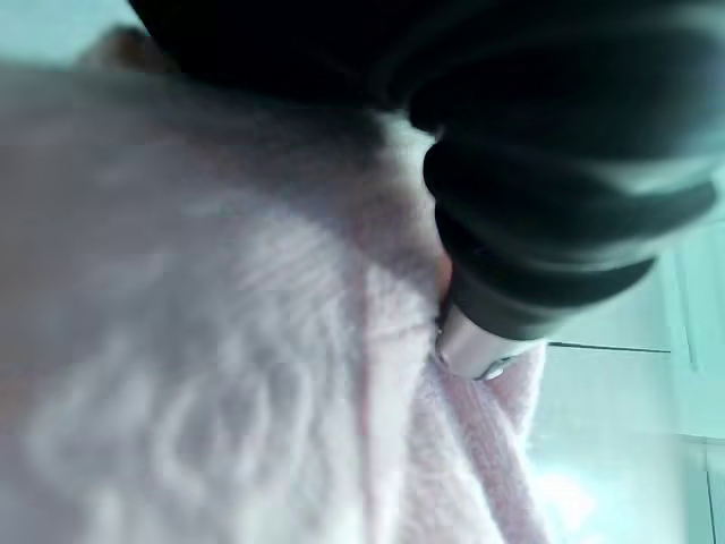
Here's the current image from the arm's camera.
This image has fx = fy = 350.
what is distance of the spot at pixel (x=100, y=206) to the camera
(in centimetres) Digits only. 10.7
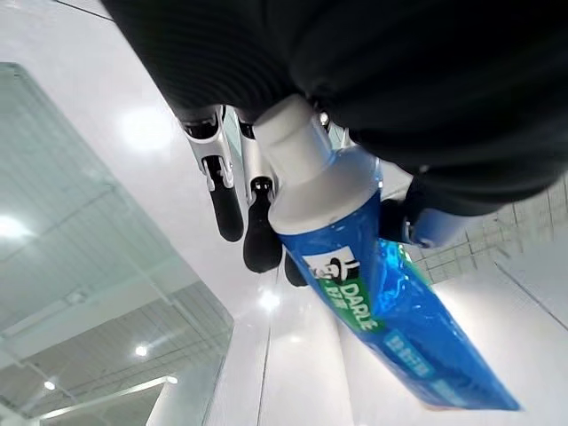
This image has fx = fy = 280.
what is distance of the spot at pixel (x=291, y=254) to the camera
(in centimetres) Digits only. 11.1
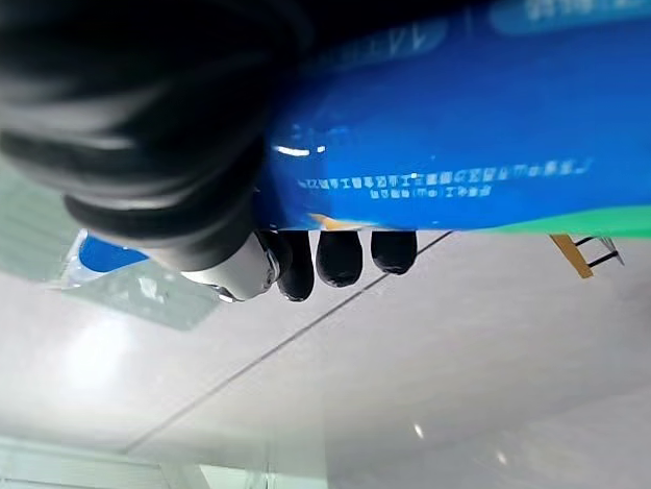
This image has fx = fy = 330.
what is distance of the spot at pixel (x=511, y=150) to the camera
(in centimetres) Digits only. 7.2
